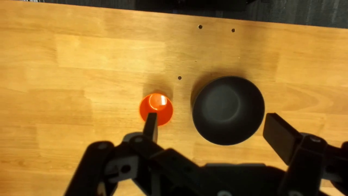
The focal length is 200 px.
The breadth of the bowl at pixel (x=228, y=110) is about 6.8 inches.
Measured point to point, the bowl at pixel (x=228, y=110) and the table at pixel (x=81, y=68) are 15.4 inches apart.
